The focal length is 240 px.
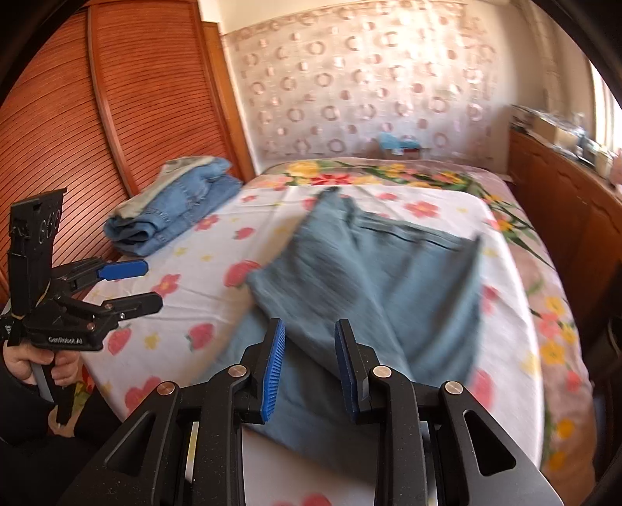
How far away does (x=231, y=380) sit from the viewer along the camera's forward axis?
0.070 meters

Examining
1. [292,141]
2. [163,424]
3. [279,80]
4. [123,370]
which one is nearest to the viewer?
[163,424]

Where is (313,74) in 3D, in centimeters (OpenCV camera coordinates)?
(3.0, -162.9, 159.3)

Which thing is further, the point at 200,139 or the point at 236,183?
the point at 200,139

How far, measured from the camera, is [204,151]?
3.671ft

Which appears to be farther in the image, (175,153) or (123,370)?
(175,153)

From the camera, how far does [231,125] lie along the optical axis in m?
1.259

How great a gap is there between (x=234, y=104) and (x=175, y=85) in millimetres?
1205

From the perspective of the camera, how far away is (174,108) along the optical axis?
2.803 feet

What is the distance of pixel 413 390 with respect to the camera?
0.207 ft

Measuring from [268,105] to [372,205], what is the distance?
2.081 m

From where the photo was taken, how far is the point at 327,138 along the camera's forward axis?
1973 mm

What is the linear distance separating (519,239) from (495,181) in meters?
0.647

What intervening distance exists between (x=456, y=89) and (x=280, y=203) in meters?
1.930

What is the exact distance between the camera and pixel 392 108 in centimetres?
161.2

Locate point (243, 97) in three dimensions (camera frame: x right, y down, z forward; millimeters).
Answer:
(-645, -1648, 1884)

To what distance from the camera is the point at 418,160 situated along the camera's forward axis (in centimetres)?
128.4
